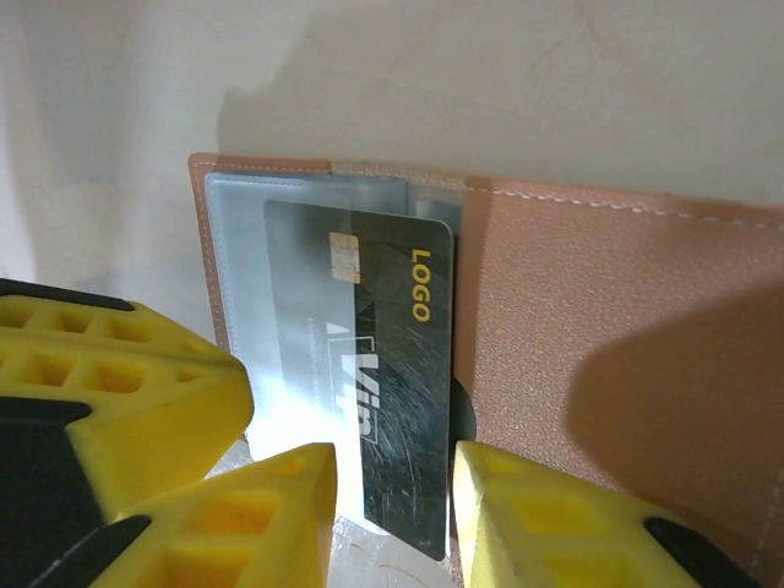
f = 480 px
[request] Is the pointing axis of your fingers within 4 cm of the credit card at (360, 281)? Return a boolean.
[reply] True
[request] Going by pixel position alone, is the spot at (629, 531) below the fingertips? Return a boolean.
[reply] True.
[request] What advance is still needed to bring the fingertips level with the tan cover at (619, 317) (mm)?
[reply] Still 5 mm.
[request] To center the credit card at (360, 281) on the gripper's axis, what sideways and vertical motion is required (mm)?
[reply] It's 8 mm left and 24 mm up.
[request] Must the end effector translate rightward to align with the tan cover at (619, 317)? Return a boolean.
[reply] True
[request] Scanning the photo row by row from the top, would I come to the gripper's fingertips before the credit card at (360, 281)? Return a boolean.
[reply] False.
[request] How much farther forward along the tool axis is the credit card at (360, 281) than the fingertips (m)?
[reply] 0.033 m more.
